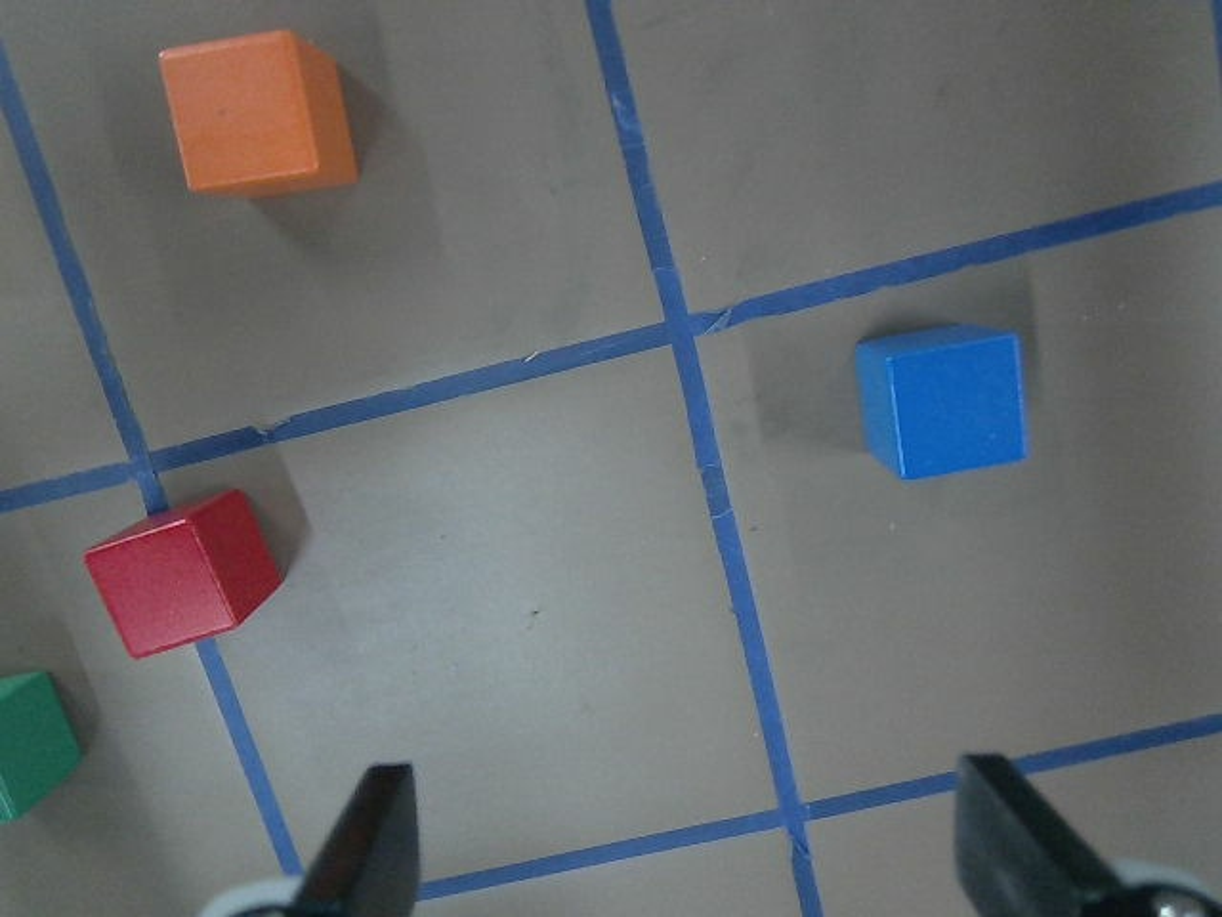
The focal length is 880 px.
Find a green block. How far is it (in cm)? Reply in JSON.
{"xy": [41, 753], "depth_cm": 40.2}
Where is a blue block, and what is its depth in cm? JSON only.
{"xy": [940, 386], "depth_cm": 33.1}
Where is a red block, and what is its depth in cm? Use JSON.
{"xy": [180, 577], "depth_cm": 35.5}
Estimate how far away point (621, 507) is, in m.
0.40
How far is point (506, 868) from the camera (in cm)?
43.8
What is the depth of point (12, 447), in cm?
39.5
